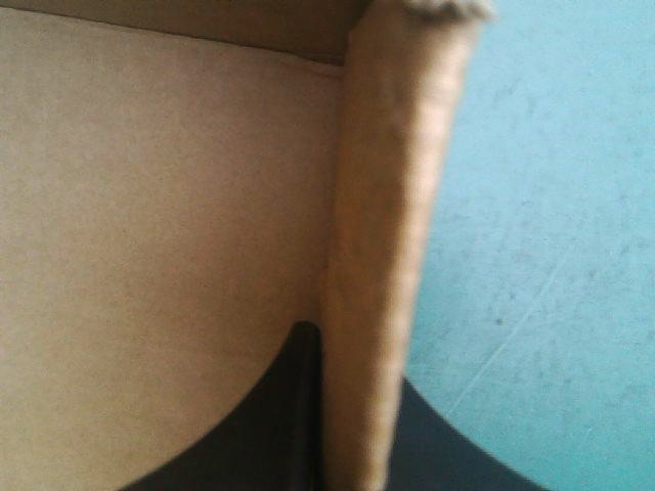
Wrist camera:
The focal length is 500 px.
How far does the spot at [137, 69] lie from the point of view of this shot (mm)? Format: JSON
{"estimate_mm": 143}
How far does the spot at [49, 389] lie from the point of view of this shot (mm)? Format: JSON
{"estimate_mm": 150}
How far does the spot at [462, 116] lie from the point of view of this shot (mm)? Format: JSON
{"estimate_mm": 149}
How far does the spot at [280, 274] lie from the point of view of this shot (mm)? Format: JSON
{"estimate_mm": 154}
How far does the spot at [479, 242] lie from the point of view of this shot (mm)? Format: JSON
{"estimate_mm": 153}
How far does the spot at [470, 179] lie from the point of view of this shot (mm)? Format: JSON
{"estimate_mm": 152}
